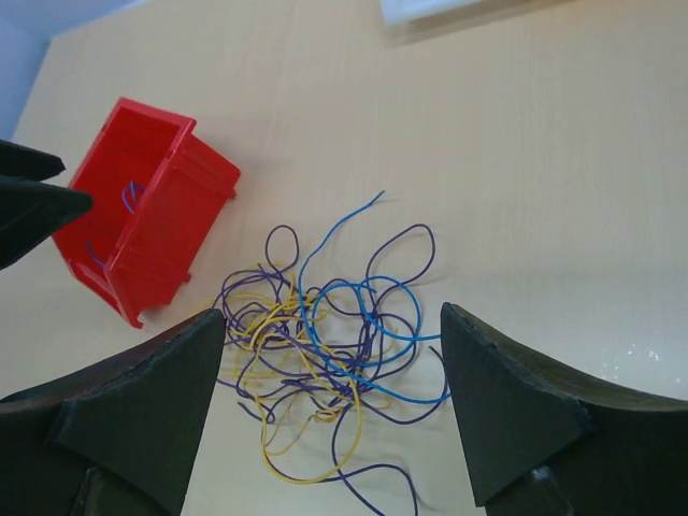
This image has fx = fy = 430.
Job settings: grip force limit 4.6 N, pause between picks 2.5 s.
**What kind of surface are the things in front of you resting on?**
A pale, smooth tabletop.

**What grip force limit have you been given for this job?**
My grip force limit is 4.6 N.

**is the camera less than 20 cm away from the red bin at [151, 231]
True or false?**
false

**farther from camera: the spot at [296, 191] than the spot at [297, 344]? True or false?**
true

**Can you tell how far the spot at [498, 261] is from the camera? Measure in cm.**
28

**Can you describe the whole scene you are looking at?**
A loose tangle of thin cords in yellow, purple and blue sits on a light surface between two dark gripper fingers. To the upper left is a red plastic bin with a few bits of blue or purple cord inside, and another dark object reaches in from the left edge. Part of a whitish object is visible at the top.

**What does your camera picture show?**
A tangle of yellow, purple and blue cords lies on a pale surface near a red bin, with dark gripper fingers at the edges of the view.

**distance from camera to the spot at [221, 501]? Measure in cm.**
31

